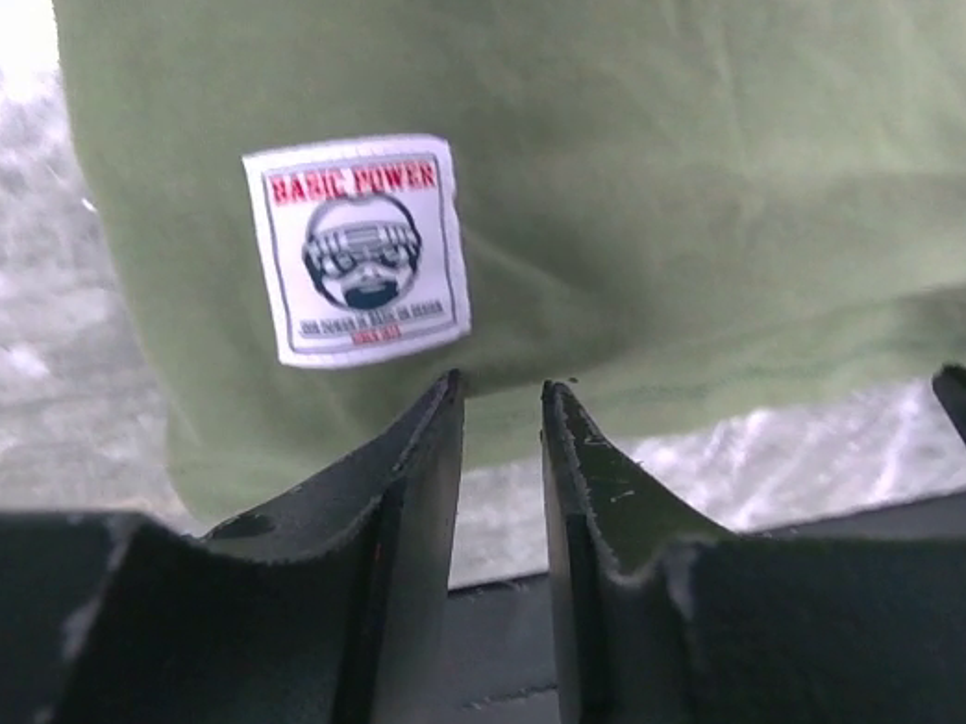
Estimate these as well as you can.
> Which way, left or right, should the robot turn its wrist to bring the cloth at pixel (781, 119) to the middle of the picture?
right
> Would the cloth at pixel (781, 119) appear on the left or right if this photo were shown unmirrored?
right
